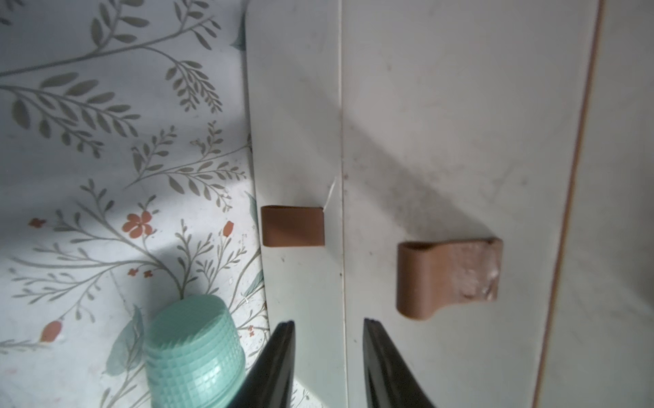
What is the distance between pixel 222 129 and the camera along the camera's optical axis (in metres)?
0.14

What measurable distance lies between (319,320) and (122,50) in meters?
0.17

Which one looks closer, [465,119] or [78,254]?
[465,119]

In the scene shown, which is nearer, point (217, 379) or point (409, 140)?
point (409, 140)

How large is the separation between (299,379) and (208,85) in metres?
0.20

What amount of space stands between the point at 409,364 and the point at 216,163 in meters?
0.14

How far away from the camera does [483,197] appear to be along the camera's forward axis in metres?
0.07

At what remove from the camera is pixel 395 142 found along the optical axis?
0.274ft

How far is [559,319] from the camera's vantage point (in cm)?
6.2

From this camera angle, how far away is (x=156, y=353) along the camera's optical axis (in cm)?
10.1

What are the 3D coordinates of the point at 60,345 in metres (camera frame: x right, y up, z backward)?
(-0.118, -0.059, -0.101)

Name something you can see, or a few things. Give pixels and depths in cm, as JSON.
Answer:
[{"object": "green microphone", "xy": [193, 349], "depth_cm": 10.4}]

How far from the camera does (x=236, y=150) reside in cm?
15.3

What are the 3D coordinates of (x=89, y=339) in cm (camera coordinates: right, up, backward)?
(-11.2, -6.0, -10.8)

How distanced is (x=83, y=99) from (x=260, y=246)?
11.8cm

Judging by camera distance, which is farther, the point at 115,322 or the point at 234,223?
the point at 234,223

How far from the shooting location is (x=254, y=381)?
0.213ft

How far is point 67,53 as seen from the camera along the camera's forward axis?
9.5 cm
